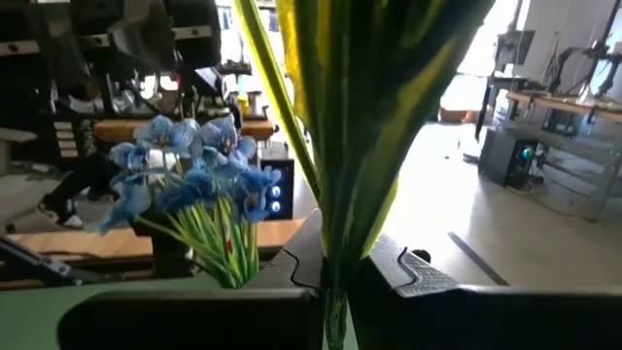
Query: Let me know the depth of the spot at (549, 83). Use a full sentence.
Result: The z-distance from the camera to the spot at (549, 83) is 313.8cm.
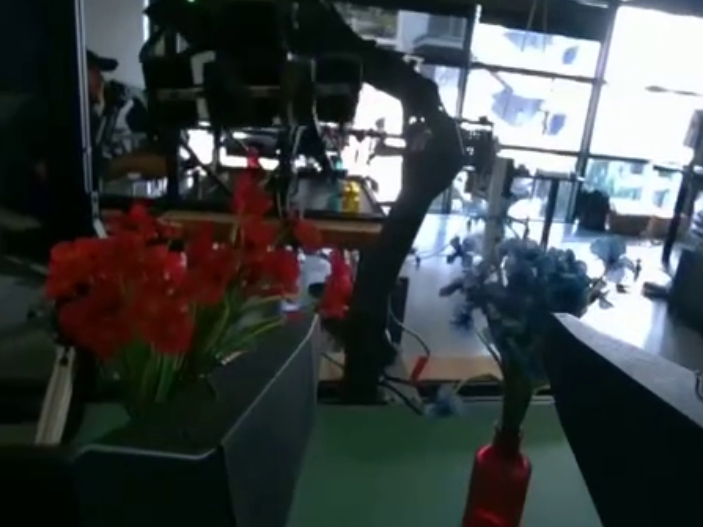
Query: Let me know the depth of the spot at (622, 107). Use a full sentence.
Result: The z-distance from the camera to the spot at (622, 107) is 436.3cm.
